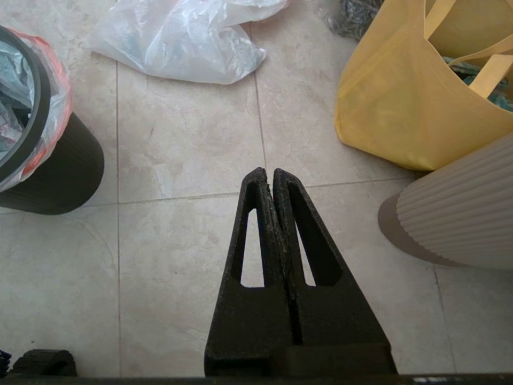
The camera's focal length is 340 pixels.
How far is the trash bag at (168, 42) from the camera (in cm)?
70.5
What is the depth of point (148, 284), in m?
0.654
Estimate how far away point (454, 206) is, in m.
0.454
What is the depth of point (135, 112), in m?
0.728
